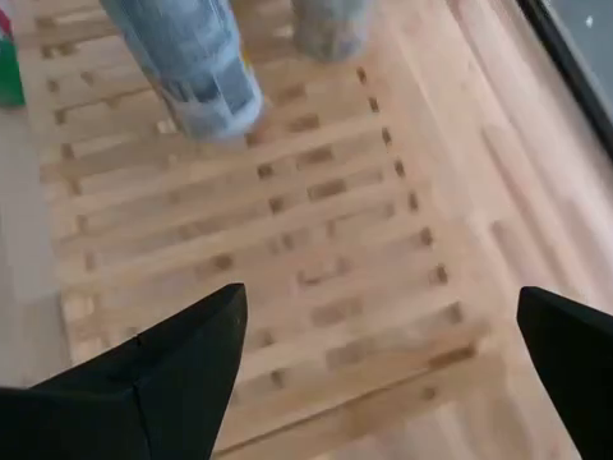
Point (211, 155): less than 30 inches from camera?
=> yes
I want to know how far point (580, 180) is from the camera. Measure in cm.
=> roughly 46.3 centimeters
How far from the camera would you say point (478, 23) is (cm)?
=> roughly 52.6 centimeters
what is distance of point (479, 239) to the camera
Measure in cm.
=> roughly 44.8 centimeters
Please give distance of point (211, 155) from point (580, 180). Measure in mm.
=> roughly 428 millimeters
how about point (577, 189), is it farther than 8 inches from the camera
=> yes
